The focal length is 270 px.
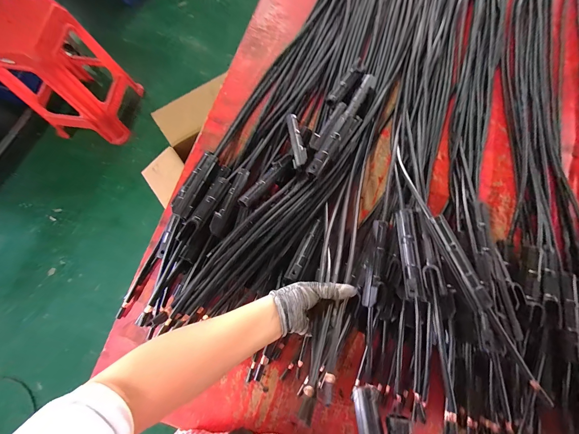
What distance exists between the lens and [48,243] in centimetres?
128.2

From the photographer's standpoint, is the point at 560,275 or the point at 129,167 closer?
the point at 560,275

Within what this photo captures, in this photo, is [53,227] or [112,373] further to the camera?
[53,227]

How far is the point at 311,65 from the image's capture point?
26.57 inches

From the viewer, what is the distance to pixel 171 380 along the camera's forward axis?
0.947 feet

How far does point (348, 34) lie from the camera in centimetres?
69.5

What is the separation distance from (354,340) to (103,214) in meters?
1.238

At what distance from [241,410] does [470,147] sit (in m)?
0.738

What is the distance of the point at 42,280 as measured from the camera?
1.244 m

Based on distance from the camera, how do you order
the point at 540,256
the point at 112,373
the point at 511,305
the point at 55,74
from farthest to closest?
1. the point at 55,74
2. the point at 540,256
3. the point at 511,305
4. the point at 112,373

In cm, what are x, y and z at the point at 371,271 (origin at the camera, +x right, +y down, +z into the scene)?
(14.5, 9.6, 47.3)

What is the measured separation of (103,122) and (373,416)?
1.442 m

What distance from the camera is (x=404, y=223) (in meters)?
0.478

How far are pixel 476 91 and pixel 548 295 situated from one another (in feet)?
1.597

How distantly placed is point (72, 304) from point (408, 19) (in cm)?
179.9

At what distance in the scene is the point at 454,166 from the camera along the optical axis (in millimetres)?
603

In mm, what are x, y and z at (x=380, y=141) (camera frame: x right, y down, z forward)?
(220, -182, 642)

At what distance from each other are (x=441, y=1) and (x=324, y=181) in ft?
2.079

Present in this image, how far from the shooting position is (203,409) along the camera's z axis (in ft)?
1.663

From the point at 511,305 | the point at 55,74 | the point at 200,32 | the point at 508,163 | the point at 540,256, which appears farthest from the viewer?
the point at 200,32

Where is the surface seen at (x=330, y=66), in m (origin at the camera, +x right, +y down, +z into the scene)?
(0.104, -0.380, 0.672)

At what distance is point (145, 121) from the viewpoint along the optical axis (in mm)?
1394

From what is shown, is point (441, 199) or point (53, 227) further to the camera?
point (53, 227)
